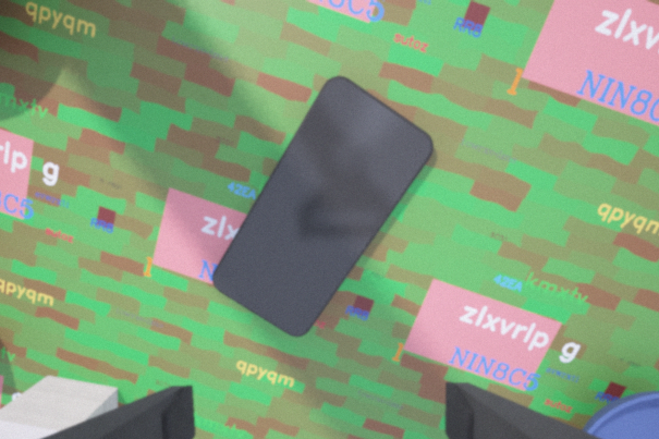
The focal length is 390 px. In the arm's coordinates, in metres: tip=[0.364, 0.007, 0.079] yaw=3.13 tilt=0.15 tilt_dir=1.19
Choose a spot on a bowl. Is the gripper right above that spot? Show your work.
Bowl: pixel (642, 437)
Going straight down, the gripper lands at: (336, 273)
Offset right in the image ≈ 0.201 m
Offset up in the image ≈ -0.116 m
Image right, in the arm's axes = (cos(yaw), sin(yaw)) = (cos(3.13), sin(3.13)) = (-1.000, 0.012)
Image up, in the arm's axes = (-sin(yaw), cos(yaw)) = (-0.012, -1.000)
Move = offset right · image right + offset up · image up = 0.201 · (-1.000, 0.012) + (-0.116) · (-0.012, -1.000) = (-0.200, 0.118) m
Target = tip + move = (0.364, 0.007) + (-0.200, 0.118) = (0.164, 0.125) m
Length of the move = √((-0.200)² + 0.118²) = 0.232 m
Lined up (within 0.02 m)? 0.232 ≥ 0.02, so no
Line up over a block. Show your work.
Block: pixel (47, 411)
Going straight down, the gripper lands at: (336, 273)
Offset right in the image ≈ -0.186 m
Offset up in the image ≈ -0.084 m
Image right, in the arm's axes = (cos(yaw), sin(yaw)) = (cos(3.13), sin(3.13)) = (-1.000, 0.012)
Image up, in the arm's axes = (-sin(yaw), cos(yaw)) = (-0.012, -1.000)
Move = offset right · image right + offset up · image up = -0.186 · (-1.000, 0.012) + (-0.084) · (-0.012, -1.000) = (0.187, 0.082) m
Target = tip + move = (0.364, 0.007) + (0.187, 0.082) = (0.551, 0.089) m
Length of the move = √(0.187² + 0.082²) = 0.204 m
Lined up already (within 0.02 m)? 0.204 ≥ 0.02, so no
